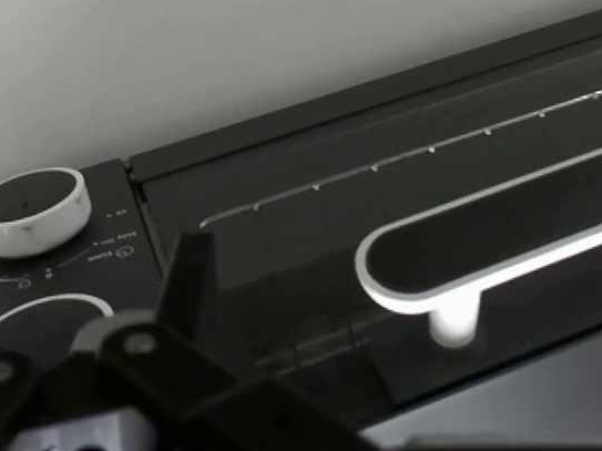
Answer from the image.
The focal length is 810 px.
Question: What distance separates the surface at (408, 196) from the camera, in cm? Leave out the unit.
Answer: 28.6

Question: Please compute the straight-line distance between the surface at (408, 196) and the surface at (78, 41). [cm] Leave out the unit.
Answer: 16.3

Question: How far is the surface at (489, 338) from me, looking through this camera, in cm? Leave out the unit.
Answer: 21.9

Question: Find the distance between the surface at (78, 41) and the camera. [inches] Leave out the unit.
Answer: 13.7

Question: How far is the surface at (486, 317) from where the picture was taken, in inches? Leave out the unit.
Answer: 8.9

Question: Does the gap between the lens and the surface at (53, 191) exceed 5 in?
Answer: yes

